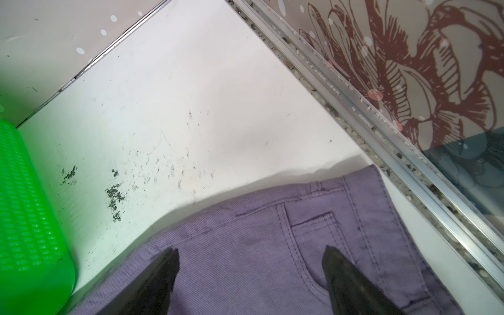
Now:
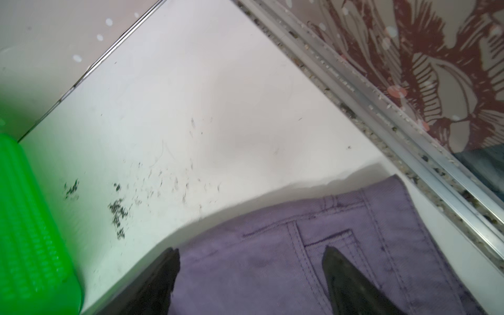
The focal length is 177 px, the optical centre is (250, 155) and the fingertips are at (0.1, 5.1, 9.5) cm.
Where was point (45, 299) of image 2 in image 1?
[42, 274]
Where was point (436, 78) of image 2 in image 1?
[404, 82]
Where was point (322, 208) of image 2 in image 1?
[307, 192]
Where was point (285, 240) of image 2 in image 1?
[274, 221]
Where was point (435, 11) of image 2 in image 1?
[400, 25]
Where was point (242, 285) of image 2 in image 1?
[233, 261]
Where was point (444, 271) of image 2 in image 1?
[409, 248]
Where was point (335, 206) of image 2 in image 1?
[319, 189]
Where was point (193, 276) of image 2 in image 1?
[187, 253]
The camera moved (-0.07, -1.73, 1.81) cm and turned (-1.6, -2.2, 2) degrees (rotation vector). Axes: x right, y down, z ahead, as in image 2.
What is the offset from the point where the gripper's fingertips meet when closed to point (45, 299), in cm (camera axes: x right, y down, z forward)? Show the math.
In image 1: (42, 274)
Lens distortion: small
Corrected for the turn = (42, 274) rotated by (1.6, 2.2, -2) degrees = (65, 269)
Parallax in y = 269 − 299 = -30 px
Pixels from centre = 269 − 155 = 114 px
Depth = (focal length × move down − pixels from centre × move ahead) / parallax = (177 × (-1.73) − 114 × 1.81) / (-30) = (-306.21 − 206.34) / (-30) = -512.55 / (-30) = 17.1 cm
Right of the camera ≈ -19.8 cm
Down from the camera ≈ 12.9 cm
Offset = (right, down, depth) − fingertips = (-19.8, 12.9, 17.1) − (0.1, 5.1, 9.5) = (-19.9, 7.8, 7.6) cm
Is that point where the fingertips would close? no
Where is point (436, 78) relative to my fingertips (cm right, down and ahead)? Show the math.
In image 1: (404, 82)
Lens distortion: small
Corrected for the turn = (404, 82) rotated by (1.6, 2.2, -2) degrees = (416, 68)
Parallax in x = 416 − 436 = -20 px
Pixels from centre = 416 − 250 = 166 px
Depth = (focal length × move right − pixels from centre × move ahead) / parallax = (177 × (-0.07) − 166 × 1.81) / (-20) = (-12.39 − 300.46) / (-20) = -312.85 / (-20) = 15.6 cm
Right of the camera ≈ 16.5 cm
Down from the camera ≈ -6.4 cm
Offset = (right, down, depth) − fingertips = (16.5, -6.4, 15.6) − (0.1, 5.1, 9.5) = (16.4, -11.5, 6.1) cm
Is that point where the fingertips would close? no
